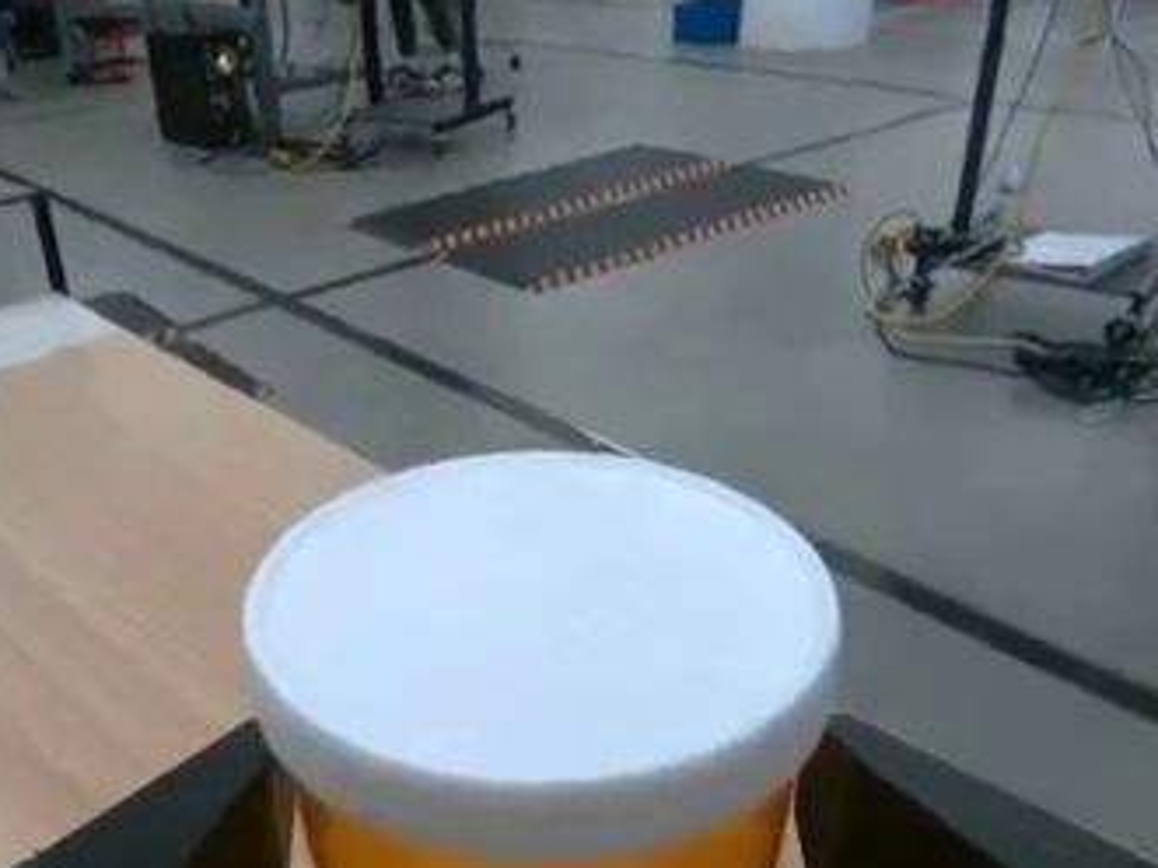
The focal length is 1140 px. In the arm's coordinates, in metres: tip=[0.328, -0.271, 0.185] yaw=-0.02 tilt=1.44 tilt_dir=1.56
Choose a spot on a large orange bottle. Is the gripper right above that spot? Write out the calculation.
Large orange bottle: pixel (544, 827)
Going straight down, the gripper lands at: (560, 778)
Gap right in the image ≈ -0.002 m
Gap up in the image ≈ -0.025 m
Image right, in the arm's axes = (cos(yaw), sin(yaw)) = (cos(-0.02), sin(-0.02)) = (1.000, -0.020)
Image up, in the arm's axes = (-sin(yaw), cos(yaw)) = (0.020, 1.000)
Move = gap right × image right + gap up × image up = -0.002 × (1.000, -0.020) + (-0.025) × (0.020, 1.000) = (-0.003, -0.025) m
Target = tip + move = (0.328, -0.271) + (-0.003, -0.025) = (0.325, -0.296) m
Length of the move = √((-0.003)² + (-0.025)²) = 0.025 m
Lined up (within 0.02 m)? 0.025 ≥ 0.02, so no
